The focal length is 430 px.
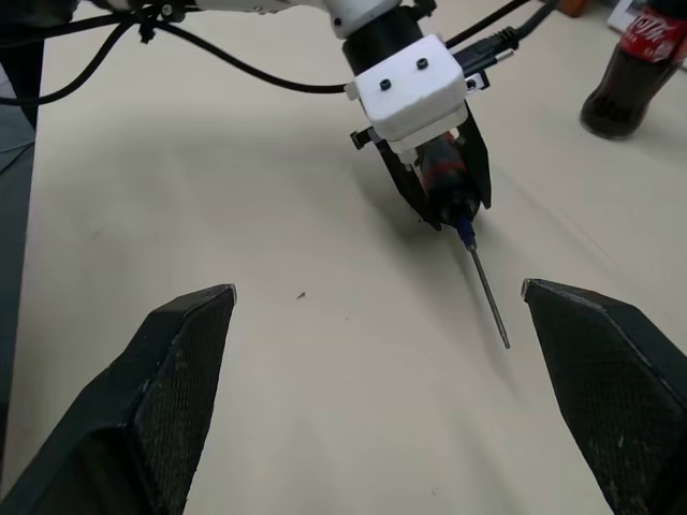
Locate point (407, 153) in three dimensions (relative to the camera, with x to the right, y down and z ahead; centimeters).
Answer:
(4.0, -5.9, 24.0)

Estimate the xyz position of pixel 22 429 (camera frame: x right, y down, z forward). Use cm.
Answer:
(-16.1, 8.7, 21.4)

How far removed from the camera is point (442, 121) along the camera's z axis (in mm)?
201

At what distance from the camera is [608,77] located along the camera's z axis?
0.39m

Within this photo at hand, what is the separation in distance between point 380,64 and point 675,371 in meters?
0.19

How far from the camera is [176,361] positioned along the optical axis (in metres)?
0.07

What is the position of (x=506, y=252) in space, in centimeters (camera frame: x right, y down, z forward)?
(12.4, -0.4, 31.0)

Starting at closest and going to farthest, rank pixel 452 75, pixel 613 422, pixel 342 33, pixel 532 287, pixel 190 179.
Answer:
1. pixel 613 422
2. pixel 532 287
3. pixel 452 75
4. pixel 342 33
5. pixel 190 179

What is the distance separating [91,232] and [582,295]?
0.31 m

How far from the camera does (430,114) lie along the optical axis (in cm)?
19.5

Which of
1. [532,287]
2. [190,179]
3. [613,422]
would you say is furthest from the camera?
[190,179]

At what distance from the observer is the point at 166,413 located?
64 millimetres

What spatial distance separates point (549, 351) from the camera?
0.09 meters

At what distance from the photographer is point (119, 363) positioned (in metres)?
0.06

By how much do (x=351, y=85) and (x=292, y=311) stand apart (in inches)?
5.39

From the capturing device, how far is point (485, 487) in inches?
7.95

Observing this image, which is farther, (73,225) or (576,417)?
(73,225)

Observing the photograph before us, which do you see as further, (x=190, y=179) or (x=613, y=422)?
(x=190, y=179)

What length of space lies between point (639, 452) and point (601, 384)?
0.038 feet

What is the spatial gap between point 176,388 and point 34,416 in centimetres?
20.8

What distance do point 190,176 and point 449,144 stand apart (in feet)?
0.66

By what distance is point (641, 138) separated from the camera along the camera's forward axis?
42.9 cm
